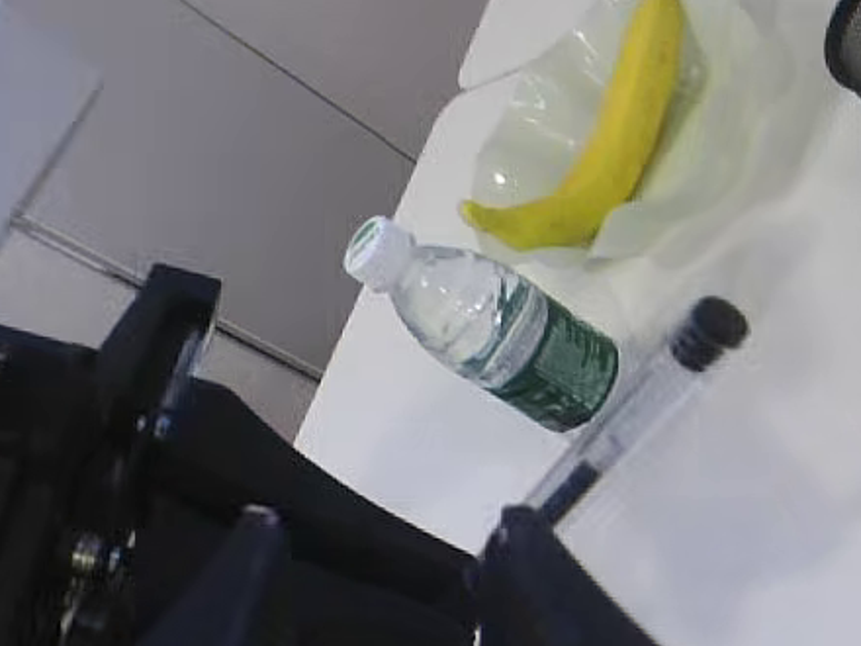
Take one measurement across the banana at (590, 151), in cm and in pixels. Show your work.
Physical size ≈ 16.8 cm
Edges: (511, 245), (683, 43)
Size in the image = √((683 - 511)² + (245 - 43)²) = 265 px
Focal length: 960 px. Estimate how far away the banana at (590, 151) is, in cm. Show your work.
Distance from the camera = focal length · physical size / size in the image = 960 · 16.8 / 265 = 60.9 cm
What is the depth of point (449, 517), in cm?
61.3
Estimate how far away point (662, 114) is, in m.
0.600
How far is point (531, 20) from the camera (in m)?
0.849
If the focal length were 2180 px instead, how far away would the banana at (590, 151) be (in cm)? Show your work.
Distance from the camera = focal length · physical size / size in the image = 2180 · 16.8 / 265 = 138.2 cm
